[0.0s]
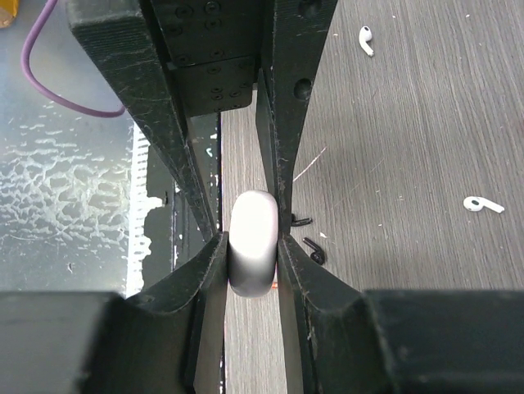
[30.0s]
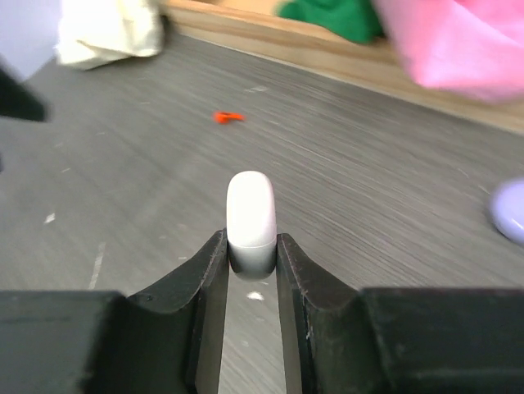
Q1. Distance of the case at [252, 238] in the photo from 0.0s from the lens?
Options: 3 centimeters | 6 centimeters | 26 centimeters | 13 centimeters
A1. 13 centimeters

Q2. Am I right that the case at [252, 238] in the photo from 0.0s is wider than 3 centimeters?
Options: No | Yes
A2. No

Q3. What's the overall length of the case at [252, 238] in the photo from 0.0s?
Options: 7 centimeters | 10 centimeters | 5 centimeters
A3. 5 centimeters

